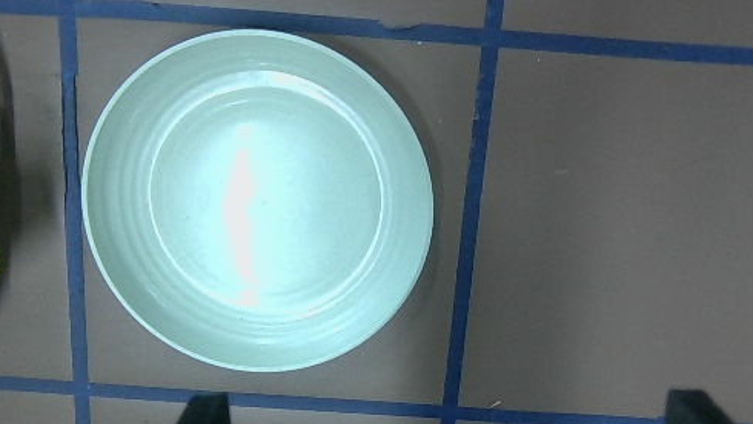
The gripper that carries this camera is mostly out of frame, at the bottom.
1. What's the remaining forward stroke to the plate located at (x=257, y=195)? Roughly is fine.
0.27 m.
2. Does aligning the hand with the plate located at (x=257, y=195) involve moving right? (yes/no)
No.
